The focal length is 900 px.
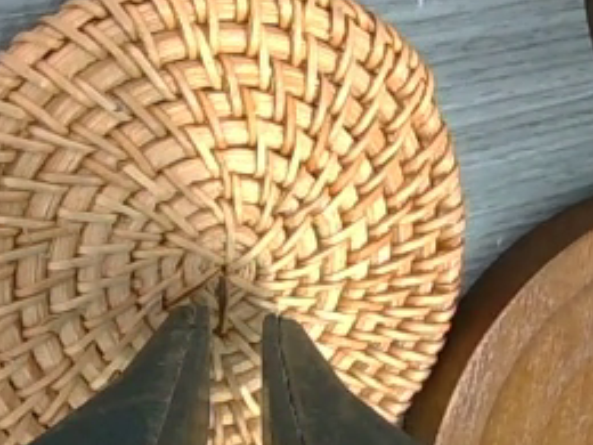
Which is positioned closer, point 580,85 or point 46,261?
point 46,261

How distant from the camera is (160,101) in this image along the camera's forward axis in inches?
5.40

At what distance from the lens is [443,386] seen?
17.2 centimetres

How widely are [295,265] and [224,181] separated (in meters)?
0.020

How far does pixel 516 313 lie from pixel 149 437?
3.86 inches

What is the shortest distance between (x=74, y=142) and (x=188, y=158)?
0.71 inches

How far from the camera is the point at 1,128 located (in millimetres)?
130

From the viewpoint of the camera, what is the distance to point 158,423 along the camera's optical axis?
9.4 centimetres

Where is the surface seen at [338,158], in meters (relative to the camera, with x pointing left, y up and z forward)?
(-0.007, 0.011, 0.152)

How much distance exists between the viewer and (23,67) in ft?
0.423

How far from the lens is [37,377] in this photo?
141mm

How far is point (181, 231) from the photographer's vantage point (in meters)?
0.144

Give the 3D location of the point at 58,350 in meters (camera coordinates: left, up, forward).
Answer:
(0.038, -0.020, 0.141)

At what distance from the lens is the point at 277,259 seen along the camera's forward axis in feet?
0.498

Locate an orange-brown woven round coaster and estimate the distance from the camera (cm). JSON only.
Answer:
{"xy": [197, 213], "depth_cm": 14.4}

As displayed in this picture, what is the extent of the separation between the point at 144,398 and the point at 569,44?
0.112m

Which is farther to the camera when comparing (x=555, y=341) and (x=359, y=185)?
(x=555, y=341)

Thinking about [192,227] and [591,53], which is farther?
[591,53]
